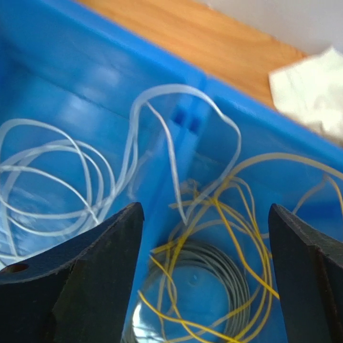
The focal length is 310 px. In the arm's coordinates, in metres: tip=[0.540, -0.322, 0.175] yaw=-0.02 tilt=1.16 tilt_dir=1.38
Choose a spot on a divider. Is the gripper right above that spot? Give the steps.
Divider: at (184, 121)
Spot straight below the gripper: (148, 231)
Error right in the image ≈ -0.001 m
Error up in the image ≈ 0.062 m
Image right, in the arm's axes = (cos(yaw), sin(yaw)) = (cos(-0.02), sin(-0.02)) = (1.000, -0.020)
Image up, in the arm's axes = (-sin(yaw), cos(yaw)) = (0.020, 1.000)
Move = error right × image right + error up × image up = -0.001 × (1.000, -0.020) + 0.062 × (0.020, 1.000) = (0.000, 0.062) m
New position = tip + move = (0.540, -0.322) + (0.000, 0.062) = (0.540, -0.260) m
Distance to move = √(0.000² + 0.062²) = 0.062 m
Lined up (within 0.02 m)? 0.062 ≥ 0.02, so no
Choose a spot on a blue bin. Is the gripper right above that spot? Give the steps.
Blue bin: at (282, 121)
Spot straight below the gripper: (148, 231)
Error right in the image ≈ 0.071 m
Error up in the image ≈ 0.073 m
Image right, in the arm's axes = (cos(yaw), sin(yaw)) = (cos(-0.02), sin(-0.02)) = (1.000, -0.020)
Image up, in the arm's axes = (-sin(yaw), cos(yaw)) = (0.020, 1.000)
Move = error right × image right + error up × image up = 0.071 × (1.000, -0.020) + 0.073 × (0.020, 1.000) = (0.072, 0.072) m
New position = tip + move = (0.540, -0.322) + (0.072, 0.072) = (0.612, -0.250) m
Distance to move = √(0.072² + 0.072²) = 0.102 m
Lined up (within 0.02 m)? 0.102 ≥ 0.02, so no
